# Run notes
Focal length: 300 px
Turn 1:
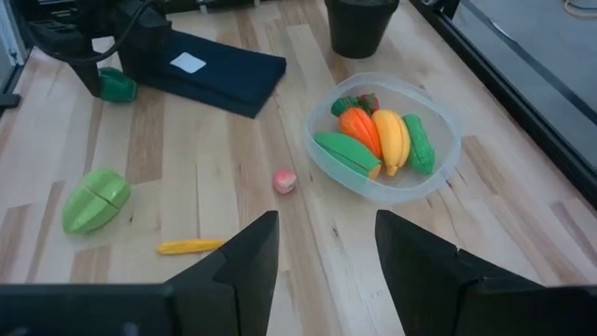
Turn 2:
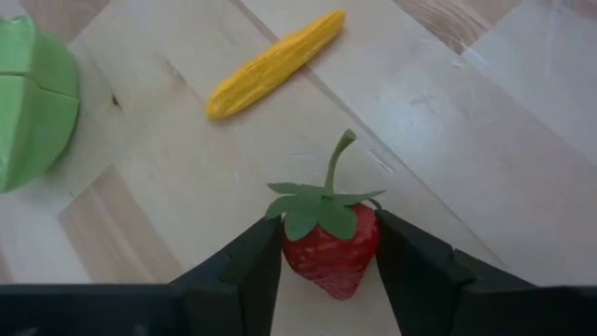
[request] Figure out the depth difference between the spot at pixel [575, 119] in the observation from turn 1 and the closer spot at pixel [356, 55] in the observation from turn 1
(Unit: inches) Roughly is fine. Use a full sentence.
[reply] The front-to-back separation from the spot at pixel [356, 55] in the observation from turn 1 back to the spot at pixel [575, 119] in the observation from turn 1 is 46 inches.
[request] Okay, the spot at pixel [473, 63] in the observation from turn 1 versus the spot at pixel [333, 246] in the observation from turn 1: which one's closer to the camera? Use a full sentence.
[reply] Weighing the spot at pixel [473, 63] in the observation from turn 1 against the spot at pixel [333, 246] in the observation from turn 1 for camera distance, the nearer is the spot at pixel [333, 246] in the observation from turn 1.
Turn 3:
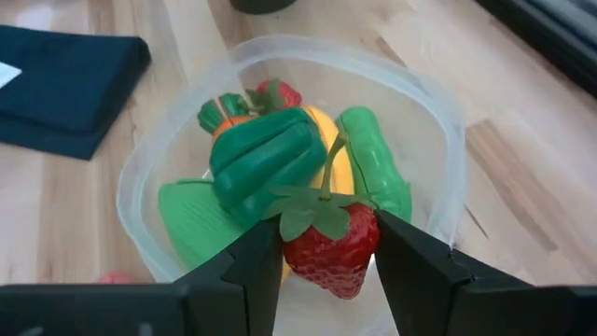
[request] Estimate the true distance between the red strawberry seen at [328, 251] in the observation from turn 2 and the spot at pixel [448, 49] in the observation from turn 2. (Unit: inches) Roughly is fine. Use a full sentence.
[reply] From the red strawberry seen at [328, 251] in the observation from turn 2 to the spot at pixel [448, 49] in the observation from turn 2 it is 4 inches.
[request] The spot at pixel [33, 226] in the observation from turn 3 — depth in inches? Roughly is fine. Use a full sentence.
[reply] The camera depth at the spot at pixel [33, 226] in the observation from turn 3 is 9 inches.
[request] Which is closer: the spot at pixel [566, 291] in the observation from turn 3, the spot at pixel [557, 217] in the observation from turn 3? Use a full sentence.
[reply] Of the two, the spot at pixel [566, 291] in the observation from turn 3 and the spot at pixel [557, 217] in the observation from turn 3, the one nearest the camera is the spot at pixel [566, 291] in the observation from turn 3.
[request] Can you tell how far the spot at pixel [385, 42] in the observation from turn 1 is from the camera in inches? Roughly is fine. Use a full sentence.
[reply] The spot at pixel [385, 42] in the observation from turn 1 has a depth from the camera of 21 inches.
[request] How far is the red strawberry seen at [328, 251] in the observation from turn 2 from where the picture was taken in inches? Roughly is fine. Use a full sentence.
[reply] The range from the camera to the red strawberry seen at [328, 251] in the observation from turn 2 is 4 inches.
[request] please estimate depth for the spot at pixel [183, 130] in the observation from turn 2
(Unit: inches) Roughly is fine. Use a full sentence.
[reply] The z-distance from the camera to the spot at pixel [183, 130] in the observation from turn 2 is 5 inches.
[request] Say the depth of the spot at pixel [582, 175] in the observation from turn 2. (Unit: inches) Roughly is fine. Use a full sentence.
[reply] Looking through the camera, the spot at pixel [582, 175] in the observation from turn 2 is about 4 inches away.
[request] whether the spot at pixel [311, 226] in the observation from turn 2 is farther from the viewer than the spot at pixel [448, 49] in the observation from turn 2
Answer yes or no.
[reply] no
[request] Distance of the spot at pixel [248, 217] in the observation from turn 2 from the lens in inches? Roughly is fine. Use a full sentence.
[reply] From where the picture was taken, the spot at pixel [248, 217] in the observation from turn 2 is about 5 inches away.
